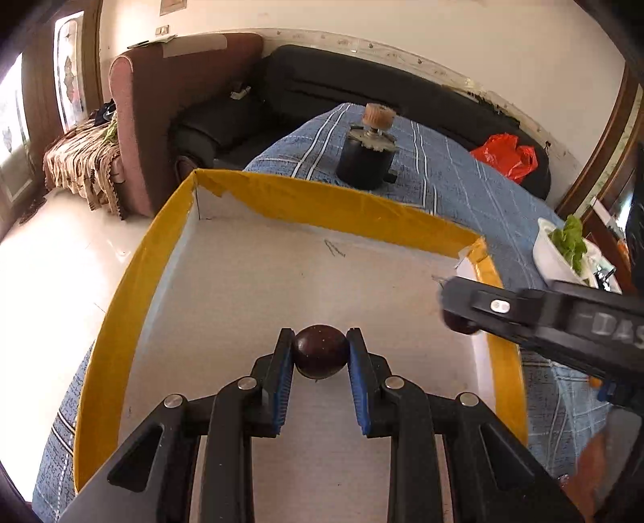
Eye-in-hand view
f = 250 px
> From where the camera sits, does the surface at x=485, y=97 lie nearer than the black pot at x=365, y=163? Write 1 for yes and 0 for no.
0
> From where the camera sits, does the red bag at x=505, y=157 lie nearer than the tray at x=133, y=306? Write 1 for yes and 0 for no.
0
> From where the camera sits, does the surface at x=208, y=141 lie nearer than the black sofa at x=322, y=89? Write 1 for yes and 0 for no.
1
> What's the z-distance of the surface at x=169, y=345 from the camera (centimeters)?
It's roughly 11.8 cm from the lens.
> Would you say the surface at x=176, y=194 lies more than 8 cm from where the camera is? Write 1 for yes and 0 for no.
1
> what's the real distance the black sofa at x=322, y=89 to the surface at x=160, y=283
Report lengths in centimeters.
~137.9 cm
